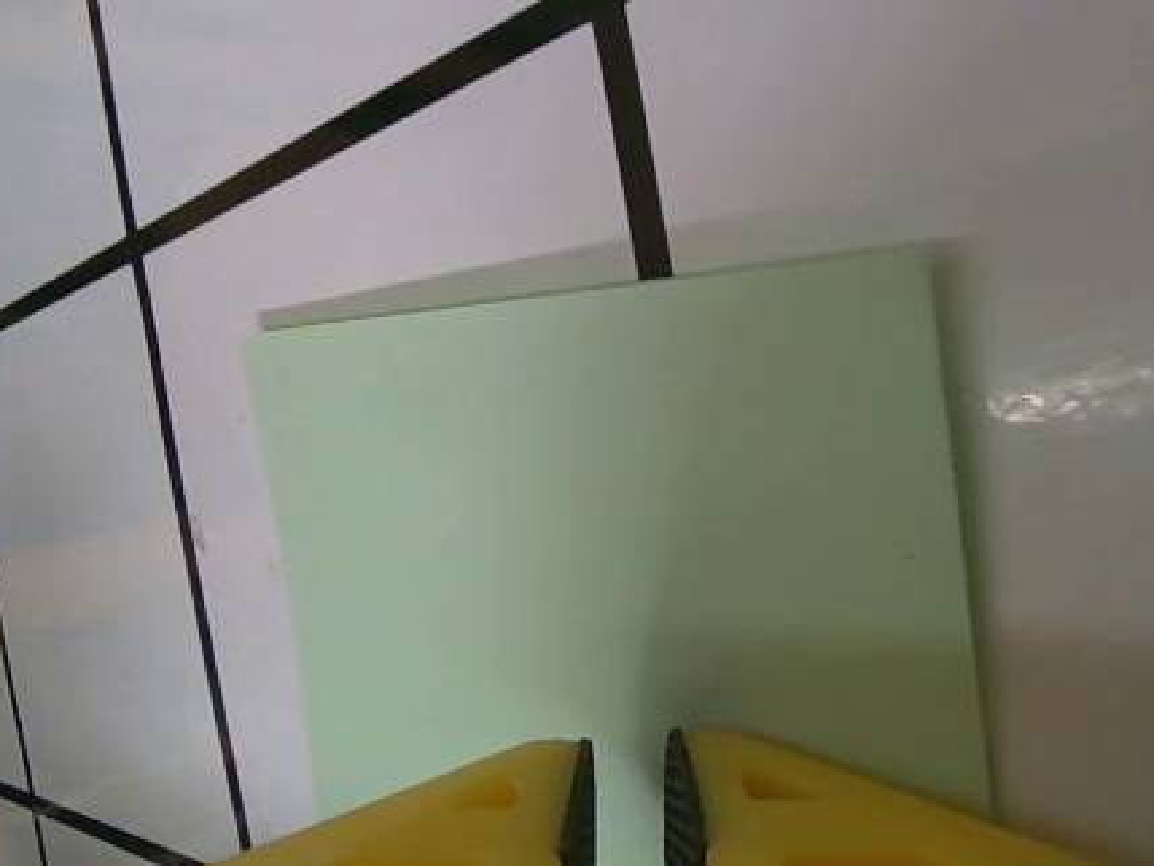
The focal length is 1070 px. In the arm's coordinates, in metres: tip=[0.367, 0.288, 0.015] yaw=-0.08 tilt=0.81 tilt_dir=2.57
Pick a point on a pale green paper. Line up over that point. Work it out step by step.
Pale green paper: pixel (609, 515)
Where the gripper would land: (675, 770)
Error right in the picture ≈ -0.007 m
Error up in the picture ≈ 0.024 m
Picture right, in the arm's axes = (cos(yaw), sin(yaw)) = (cos(-0.08), sin(-0.08)) = (0.997, -0.080)
Picture up, in the arm's axes = (-sin(yaw), cos(yaw)) = (0.080, 0.997)
Move = error right × picture right + error up × picture up = -0.007 × (0.997, -0.080) + 0.024 × (0.080, 0.997) = (-0.005, 0.024) m
Goal = tip + move = (0.367, 0.288) + (-0.005, 0.024) = (0.362, 0.312) m
Length of the move = √((-0.005)² + 0.024²) = 0.025 m
Lined up already (within 0.02 m)? 0.025 ≥ 0.02, so no
